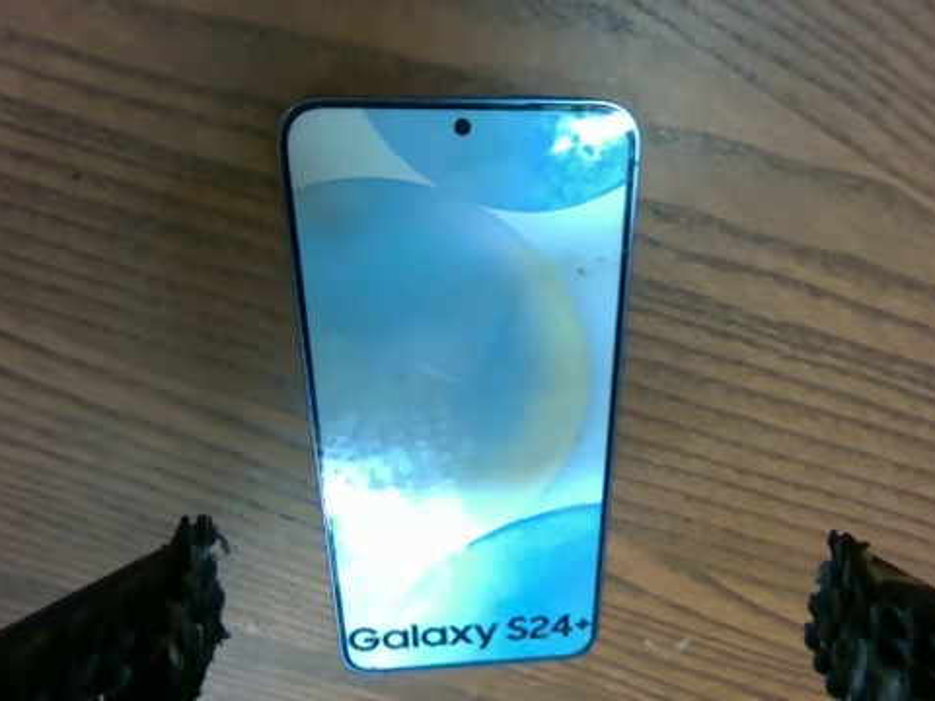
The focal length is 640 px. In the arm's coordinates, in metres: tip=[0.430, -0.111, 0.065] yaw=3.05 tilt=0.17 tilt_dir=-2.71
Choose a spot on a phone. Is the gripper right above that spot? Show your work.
Phone: at (460, 197)
Going straight down, the gripper lands at: (484, 394)
Gap right in the picture ≈ -0.004 m
Gap up in the picture ≈ 0.047 m
Picture right, in the arm's axes = (cos(yaw), sin(yaw)) = (cos(3.05), sin(3.05)) = (-0.996, 0.091)
Picture up, in the arm's axes = (-sin(yaw), cos(yaw)) = (-0.091, -0.996)
Move = gap right · picture right + gap up · picture up = -0.004 · (-0.996, 0.091) + 0.047 · (-0.091, -0.996) = (0.000, -0.047) m
New position = tip + move = (0.430, -0.111) + (0.000, -0.047) = (0.430, -0.158) m
Distance to move = √(0.000² + (-0.047)²) = 0.047 m
Lined up (within 0.02 m)? 0.047 ≥ 0.02, so no
